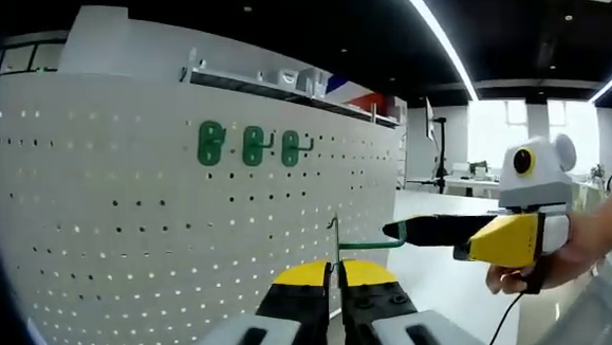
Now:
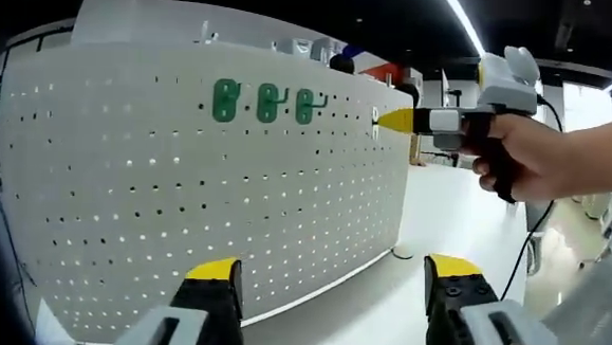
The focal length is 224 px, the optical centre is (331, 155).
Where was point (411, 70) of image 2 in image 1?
[395, 98]
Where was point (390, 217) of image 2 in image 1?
[378, 252]
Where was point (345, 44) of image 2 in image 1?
[330, 75]
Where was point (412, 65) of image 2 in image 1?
[397, 93]
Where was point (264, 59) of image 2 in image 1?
[250, 101]
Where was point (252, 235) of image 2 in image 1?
[240, 277]
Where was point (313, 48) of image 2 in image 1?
[299, 78]
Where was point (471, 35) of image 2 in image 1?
[455, 61]
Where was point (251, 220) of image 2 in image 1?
[237, 263]
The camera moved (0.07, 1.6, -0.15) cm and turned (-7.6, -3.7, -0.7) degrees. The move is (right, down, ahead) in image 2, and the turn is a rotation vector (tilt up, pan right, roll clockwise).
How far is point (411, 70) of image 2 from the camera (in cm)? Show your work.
In image 1: (395, 98)
Lens distortion: too large to triangulate
Depth by eye ≈ 439.9 cm
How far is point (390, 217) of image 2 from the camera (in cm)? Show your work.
In image 1: (378, 252)
Lens distortion: too large to triangulate
Depth by eye ≈ 47.5 cm
